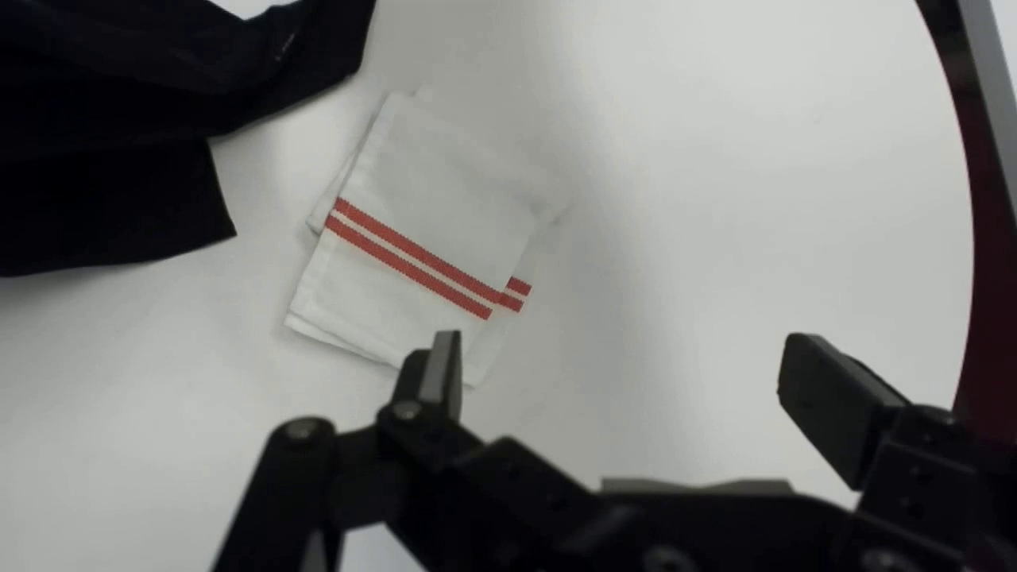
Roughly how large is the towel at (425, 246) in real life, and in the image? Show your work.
Real span ~ 18.9 cm
Edges: (364, 357), (482, 146)
Span in pixels = sqrt((482 - 364)**2 + (357 - 146)**2) = 242 px
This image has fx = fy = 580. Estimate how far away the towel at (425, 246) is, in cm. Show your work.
Distance from the camera = focal length * real span / span in pixels = 580 * 18.9 / 242 = 45.3 cm
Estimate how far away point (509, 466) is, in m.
0.09
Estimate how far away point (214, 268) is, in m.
0.43
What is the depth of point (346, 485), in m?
0.11
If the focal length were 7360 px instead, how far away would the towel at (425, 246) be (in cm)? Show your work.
Distance from the camera = focal length * real span / span in pixels = 7360 * 18.9 / 242 = 574.8 cm
